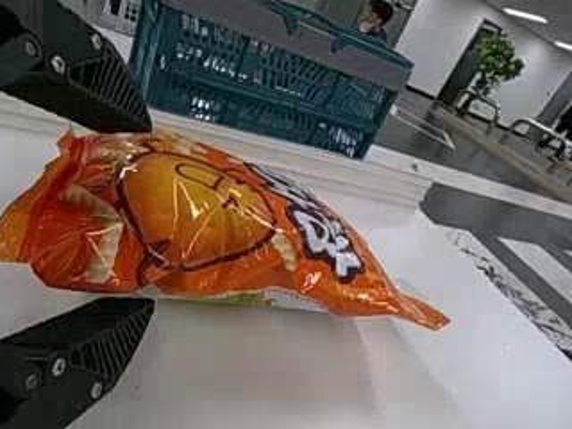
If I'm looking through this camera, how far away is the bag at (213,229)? That's 17.3 centimeters.
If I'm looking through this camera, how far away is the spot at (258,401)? That's 19.3 centimeters.
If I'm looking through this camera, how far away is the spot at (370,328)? That's 27.6 centimeters.
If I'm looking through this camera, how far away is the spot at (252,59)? That's 39.8 centimeters.
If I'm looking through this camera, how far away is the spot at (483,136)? That's 722.9 centimeters.
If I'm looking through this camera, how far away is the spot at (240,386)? That's 19.6 centimeters.
